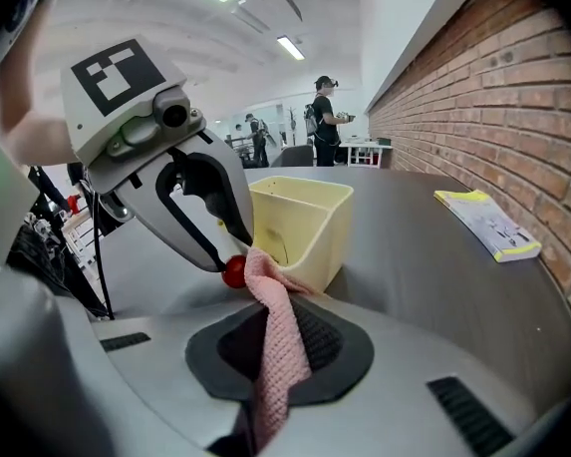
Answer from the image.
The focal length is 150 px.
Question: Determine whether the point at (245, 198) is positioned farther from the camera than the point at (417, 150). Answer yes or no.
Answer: no

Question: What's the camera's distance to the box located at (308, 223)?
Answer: 14 centimeters

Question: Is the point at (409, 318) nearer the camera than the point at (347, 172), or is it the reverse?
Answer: the point at (409, 318)

